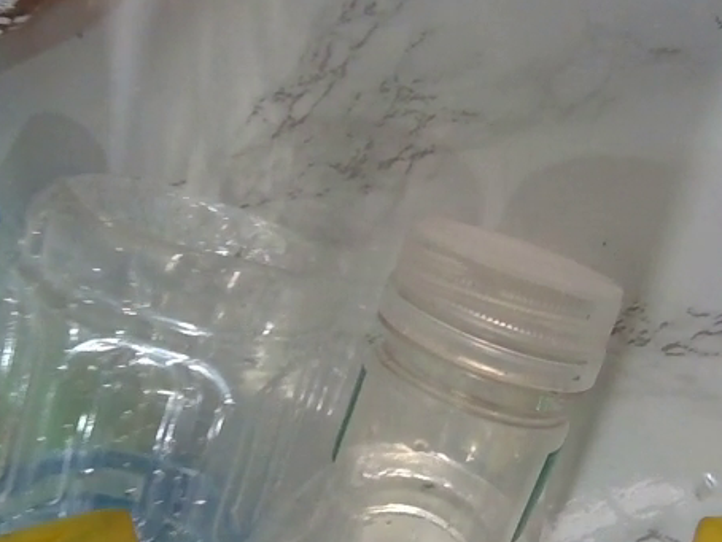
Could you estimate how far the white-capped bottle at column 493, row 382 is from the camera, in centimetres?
13.6 cm.
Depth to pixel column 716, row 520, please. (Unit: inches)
3.2 in.
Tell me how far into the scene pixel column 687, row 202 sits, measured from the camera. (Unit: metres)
0.123 m.
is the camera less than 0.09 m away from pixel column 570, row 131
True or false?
False.
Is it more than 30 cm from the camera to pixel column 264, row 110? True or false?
False.
